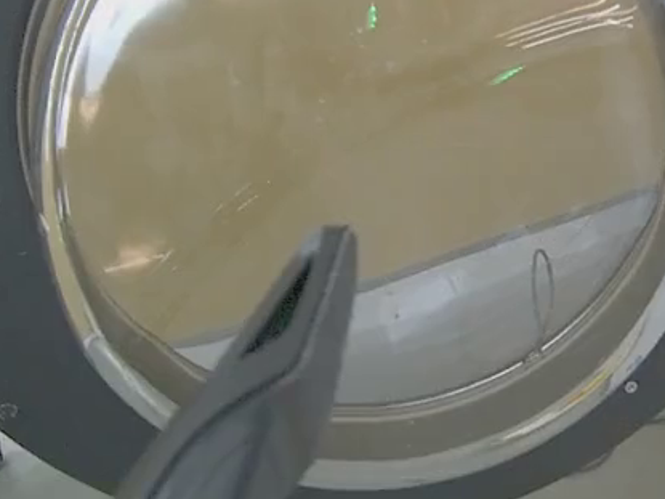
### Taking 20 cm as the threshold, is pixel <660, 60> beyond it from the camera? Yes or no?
yes

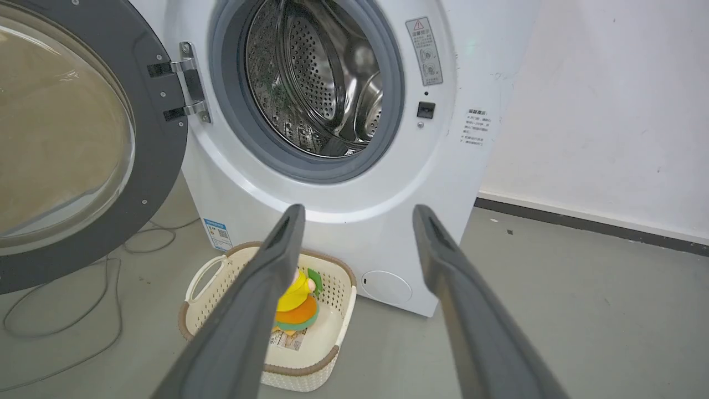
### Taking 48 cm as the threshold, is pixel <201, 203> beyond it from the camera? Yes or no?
yes

